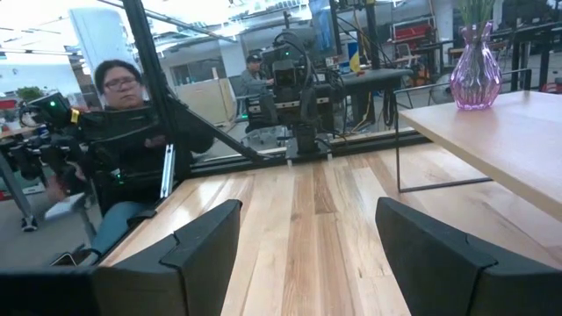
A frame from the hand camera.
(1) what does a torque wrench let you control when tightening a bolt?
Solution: The tightening torque applied.
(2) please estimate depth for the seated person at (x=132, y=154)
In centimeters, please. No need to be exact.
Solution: 82 centimeters
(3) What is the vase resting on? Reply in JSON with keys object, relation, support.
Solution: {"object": "vase", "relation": "on", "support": "raised wooden shelf"}
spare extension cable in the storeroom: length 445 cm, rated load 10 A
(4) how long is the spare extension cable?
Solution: The spare extension cable is 445 cm long.
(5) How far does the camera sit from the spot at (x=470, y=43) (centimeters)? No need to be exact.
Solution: 37 centimeters
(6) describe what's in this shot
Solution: A gripper's view across a wooden table in a busy workshop, with a pink glass vase on a raised shelf at right, robot arms and equipment around, and people in the background.
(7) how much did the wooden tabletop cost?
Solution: Can't tell from a photo.
